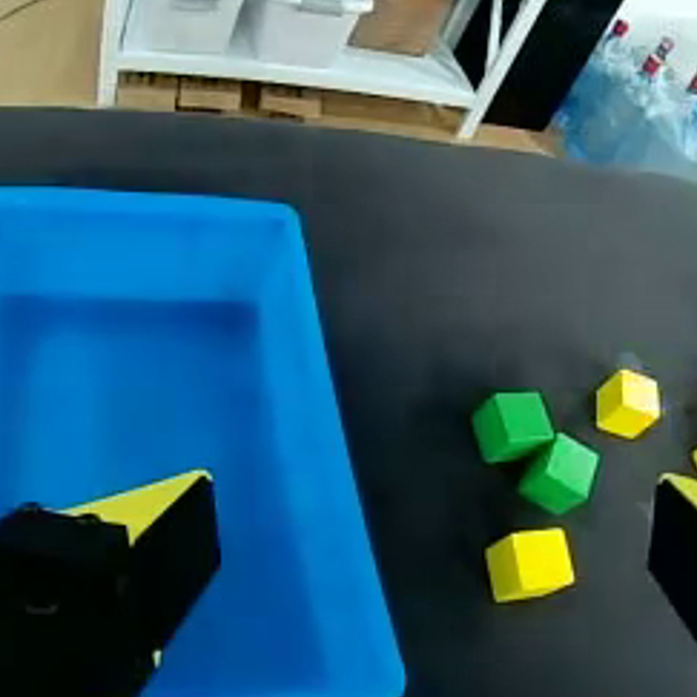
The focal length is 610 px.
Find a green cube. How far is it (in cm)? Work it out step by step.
Position in the image: (509, 423)
Opposite edges: (478, 436), (545, 411)
Span in pixels = sqrt((545 - 478)**2 + (436 - 411)**2) = 72 px
Physical span ~ 4.0 cm
Depth = focal length * physical span / span in pixels = 610 * 4.0 / 72 = 33.9 cm
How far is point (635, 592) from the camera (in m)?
0.29
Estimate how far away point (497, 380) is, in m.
0.36
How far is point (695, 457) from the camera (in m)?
0.38
